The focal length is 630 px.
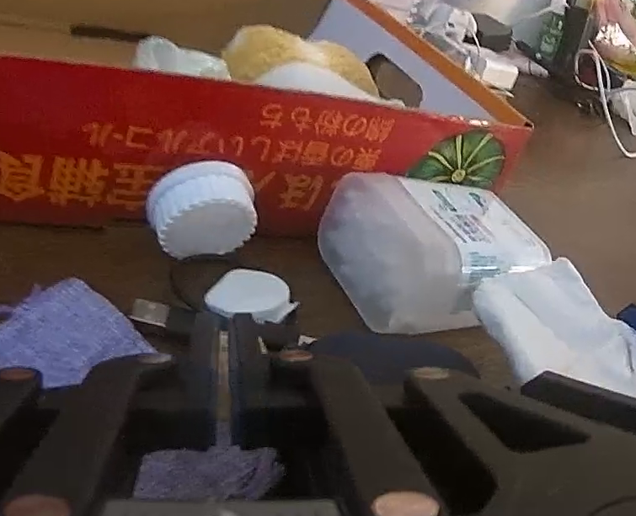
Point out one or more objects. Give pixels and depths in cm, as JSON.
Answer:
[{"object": "purple cloth", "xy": [60, 345], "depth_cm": 17.4}]

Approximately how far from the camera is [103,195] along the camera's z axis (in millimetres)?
225

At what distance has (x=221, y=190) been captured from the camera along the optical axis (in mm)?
221

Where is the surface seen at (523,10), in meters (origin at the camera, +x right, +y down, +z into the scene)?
(0.300, -0.335, 0.803)

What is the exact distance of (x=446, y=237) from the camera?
0.23 meters

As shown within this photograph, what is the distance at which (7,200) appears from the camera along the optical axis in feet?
0.69

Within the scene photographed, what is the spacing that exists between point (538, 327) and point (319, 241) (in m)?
0.10

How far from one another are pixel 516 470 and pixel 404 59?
34.6cm

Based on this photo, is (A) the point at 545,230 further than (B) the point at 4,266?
Yes

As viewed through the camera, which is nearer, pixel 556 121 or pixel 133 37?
pixel 133 37

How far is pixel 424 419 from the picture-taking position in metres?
0.09

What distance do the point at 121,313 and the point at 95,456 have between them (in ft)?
0.47

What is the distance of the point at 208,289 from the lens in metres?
0.22

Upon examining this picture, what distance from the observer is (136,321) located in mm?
200

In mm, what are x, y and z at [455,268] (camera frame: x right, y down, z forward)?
(50, 5, 227)

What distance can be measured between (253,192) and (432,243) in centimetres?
7.5

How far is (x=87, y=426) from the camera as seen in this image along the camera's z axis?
7.6 centimetres

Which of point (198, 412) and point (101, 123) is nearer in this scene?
point (198, 412)
